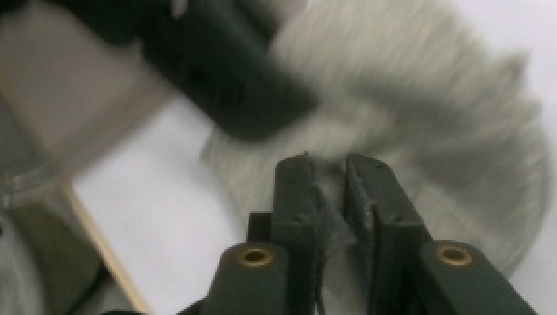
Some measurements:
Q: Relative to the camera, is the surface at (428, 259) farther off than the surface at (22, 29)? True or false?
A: false
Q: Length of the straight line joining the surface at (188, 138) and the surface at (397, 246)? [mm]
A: 92
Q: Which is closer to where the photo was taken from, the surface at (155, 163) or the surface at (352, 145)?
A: surface at (352, 145)
